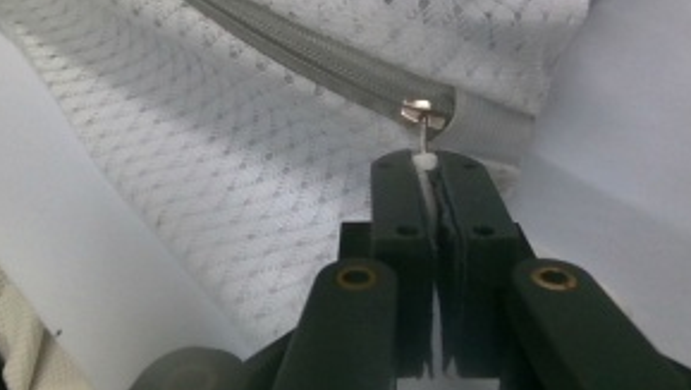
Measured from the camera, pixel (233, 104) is 16.2 cm away.
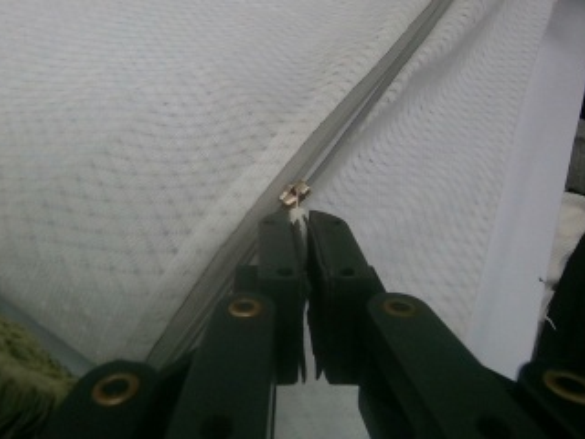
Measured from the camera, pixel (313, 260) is 8.8 cm away.
